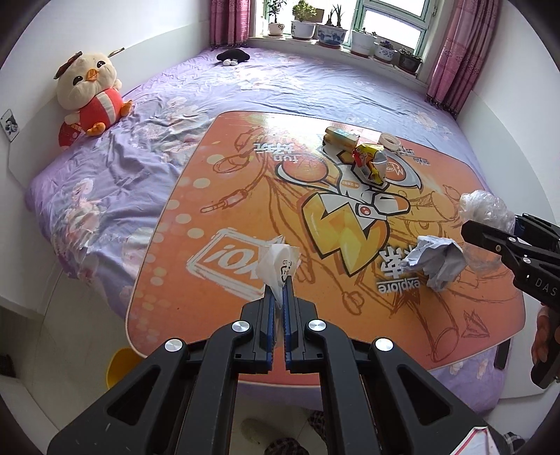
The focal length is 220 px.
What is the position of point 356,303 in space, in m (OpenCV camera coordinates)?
(0.069, 0.065, 0.174)

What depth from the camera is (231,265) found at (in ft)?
0.61

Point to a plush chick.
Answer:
[89,91]

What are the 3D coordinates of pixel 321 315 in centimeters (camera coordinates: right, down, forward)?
(3.5, 7.1, 16.8)

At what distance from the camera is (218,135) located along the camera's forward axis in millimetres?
293

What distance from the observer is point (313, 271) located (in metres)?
0.19

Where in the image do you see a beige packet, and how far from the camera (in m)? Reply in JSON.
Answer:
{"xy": [341, 138], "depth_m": 0.280}

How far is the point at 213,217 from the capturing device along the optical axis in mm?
213

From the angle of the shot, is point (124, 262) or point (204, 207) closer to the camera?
point (204, 207)

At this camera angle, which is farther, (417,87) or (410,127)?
(417,87)

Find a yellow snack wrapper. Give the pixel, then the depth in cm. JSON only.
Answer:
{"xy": [371, 162], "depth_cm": 24.9}

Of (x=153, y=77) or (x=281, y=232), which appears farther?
(x=153, y=77)

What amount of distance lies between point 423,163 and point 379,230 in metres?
0.21

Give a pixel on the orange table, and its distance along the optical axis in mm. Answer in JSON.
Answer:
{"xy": [245, 175], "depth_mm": 248}

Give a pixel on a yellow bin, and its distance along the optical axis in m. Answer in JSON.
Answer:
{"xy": [119, 365], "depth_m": 0.399}

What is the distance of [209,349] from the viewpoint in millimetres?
64

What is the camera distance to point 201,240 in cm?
19.7

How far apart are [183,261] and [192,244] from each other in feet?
0.06

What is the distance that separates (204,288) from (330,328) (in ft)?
0.42

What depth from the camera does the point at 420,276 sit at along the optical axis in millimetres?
191

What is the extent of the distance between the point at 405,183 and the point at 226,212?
24.7 centimetres

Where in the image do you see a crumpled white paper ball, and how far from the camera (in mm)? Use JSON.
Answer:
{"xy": [435, 259], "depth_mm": 169}

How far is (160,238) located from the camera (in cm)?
19.4
